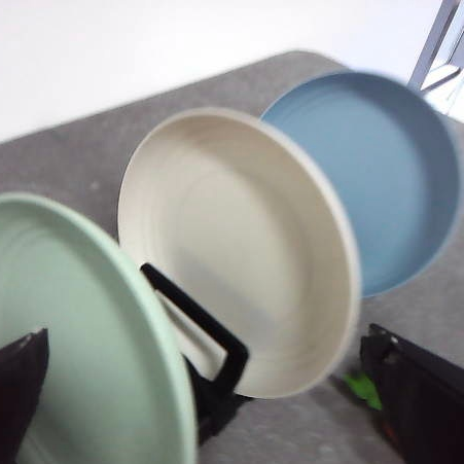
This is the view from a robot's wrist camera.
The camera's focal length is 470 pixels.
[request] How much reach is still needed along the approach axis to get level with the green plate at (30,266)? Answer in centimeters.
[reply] Estimated 13.1 centimetres.
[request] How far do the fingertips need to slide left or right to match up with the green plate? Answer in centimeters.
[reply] 10.1 centimetres to the left to line up with the green plate.
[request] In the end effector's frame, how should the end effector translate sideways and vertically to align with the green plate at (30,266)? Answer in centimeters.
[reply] To center the green plate at (30,266) on the tool axis, the gripper moves 10.1 centimetres to the left and 3.2 centimetres down.
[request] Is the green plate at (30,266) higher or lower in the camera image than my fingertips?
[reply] The green plate at (30,266) is higher in the camera image.
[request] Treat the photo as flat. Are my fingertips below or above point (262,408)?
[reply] The fingertips appear above point (262,408) in the photo.
